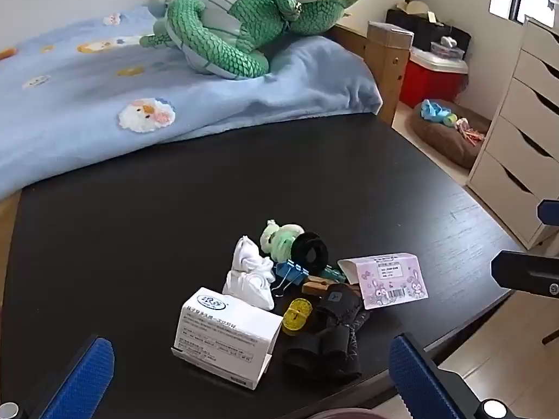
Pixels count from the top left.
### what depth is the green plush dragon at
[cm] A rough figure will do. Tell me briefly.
Somewhere near 48 cm.

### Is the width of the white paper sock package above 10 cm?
no

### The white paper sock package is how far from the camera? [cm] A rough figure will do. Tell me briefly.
Depth: 21 cm.

